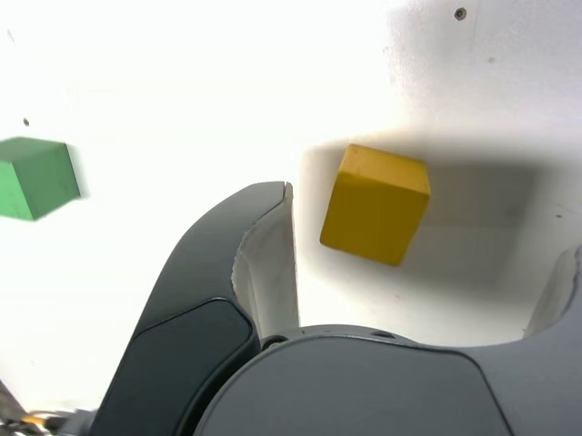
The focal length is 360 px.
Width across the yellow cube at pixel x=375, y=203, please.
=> 1.6 inches
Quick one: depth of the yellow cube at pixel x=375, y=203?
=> 6.1 inches
